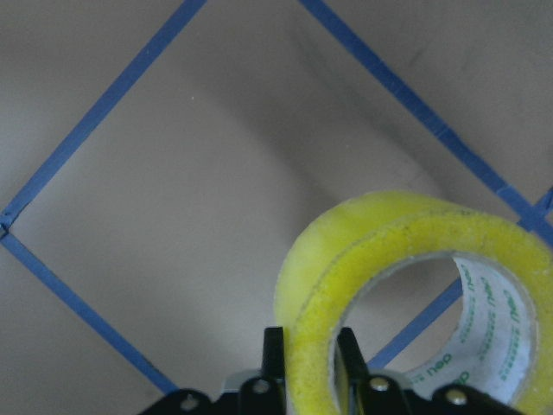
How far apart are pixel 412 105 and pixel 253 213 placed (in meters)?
0.117

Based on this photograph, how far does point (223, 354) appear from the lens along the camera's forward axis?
10.45 inches

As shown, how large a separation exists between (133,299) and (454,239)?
0.676 feet

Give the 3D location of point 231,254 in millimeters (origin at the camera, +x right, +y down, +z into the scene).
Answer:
(-30, 30, 257)

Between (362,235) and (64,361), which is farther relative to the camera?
(64,361)

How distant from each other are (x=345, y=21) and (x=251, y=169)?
0.104 metres

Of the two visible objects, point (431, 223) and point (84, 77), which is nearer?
point (431, 223)

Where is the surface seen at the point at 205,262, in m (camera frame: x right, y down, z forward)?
(-0.047, 0.035, 0.259)

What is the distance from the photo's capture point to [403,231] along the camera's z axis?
5.32 inches

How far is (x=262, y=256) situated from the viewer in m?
0.257

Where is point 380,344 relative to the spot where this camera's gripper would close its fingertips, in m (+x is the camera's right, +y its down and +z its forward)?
(0.054, 0.031, 0.100)

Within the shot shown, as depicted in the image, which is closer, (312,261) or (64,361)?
(312,261)

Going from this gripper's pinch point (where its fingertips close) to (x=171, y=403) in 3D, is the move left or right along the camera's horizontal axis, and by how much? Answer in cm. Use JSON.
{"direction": "left", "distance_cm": 4.0}

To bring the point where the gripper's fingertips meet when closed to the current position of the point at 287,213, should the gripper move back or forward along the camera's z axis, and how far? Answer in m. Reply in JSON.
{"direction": "forward", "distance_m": 0.093}

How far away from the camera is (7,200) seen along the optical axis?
0.258 metres

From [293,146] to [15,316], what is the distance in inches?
8.56

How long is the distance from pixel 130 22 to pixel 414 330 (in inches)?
10.27

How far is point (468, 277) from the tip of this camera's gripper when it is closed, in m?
0.095

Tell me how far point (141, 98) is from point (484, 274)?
0.692 ft

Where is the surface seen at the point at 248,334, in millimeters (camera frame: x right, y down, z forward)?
(-20, 83, 263)

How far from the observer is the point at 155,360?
268mm

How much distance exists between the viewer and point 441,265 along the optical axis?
25.2 cm

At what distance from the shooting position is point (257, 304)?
0.261 metres

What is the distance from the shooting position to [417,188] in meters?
0.247

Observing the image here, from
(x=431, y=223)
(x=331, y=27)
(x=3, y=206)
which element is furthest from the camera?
(x=3, y=206)

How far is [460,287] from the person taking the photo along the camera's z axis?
25.4cm

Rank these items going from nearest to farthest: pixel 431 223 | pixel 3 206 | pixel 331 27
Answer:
pixel 431 223, pixel 331 27, pixel 3 206
